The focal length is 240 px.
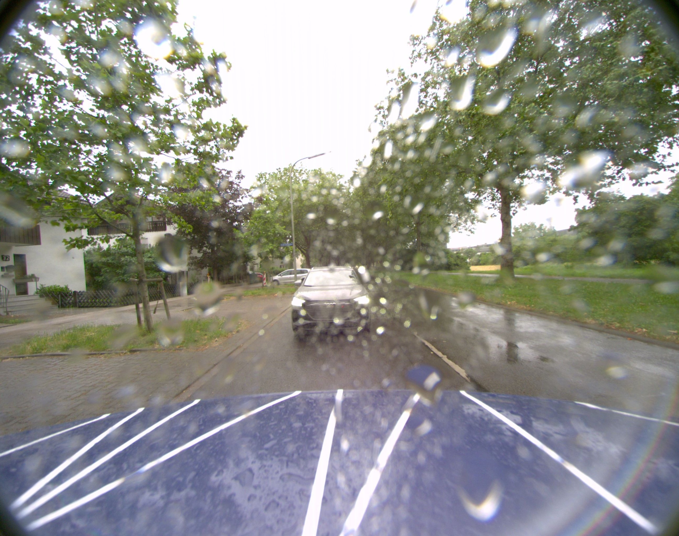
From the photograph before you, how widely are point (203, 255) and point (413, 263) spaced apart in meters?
45.1

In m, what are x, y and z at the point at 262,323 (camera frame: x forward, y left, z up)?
(7.53, 2.46, -1.67)

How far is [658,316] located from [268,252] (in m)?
15.3

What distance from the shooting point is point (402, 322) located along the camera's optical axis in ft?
23.2

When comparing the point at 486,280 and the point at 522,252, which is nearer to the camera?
the point at 486,280

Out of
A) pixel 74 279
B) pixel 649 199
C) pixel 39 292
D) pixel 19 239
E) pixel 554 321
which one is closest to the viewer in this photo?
pixel 554 321

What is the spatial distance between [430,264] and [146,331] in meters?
50.8

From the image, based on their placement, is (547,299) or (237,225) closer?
(547,299)

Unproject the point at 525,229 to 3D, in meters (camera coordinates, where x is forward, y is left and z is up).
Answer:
(70.10, -54.22, 12.14)

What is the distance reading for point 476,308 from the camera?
355 inches

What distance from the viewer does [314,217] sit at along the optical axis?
3077 centimetres

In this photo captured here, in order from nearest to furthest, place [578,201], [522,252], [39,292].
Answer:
[578,201] < [39,292] < [522,252]

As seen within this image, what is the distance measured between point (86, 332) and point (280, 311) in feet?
18.1

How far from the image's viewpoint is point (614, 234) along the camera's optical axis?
2296cm

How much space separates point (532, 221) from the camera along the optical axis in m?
71.1

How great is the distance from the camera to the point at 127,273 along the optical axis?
14.1m

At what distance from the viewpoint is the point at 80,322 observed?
8956 mm

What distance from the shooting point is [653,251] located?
19.3 m

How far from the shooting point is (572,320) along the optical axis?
19.5 ft

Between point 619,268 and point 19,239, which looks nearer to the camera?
point 19,239

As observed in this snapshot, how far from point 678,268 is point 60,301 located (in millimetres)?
39304

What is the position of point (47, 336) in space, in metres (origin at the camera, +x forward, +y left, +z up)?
(6.84, 8.41, -1.90)

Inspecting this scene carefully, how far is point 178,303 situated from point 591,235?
37.3 m
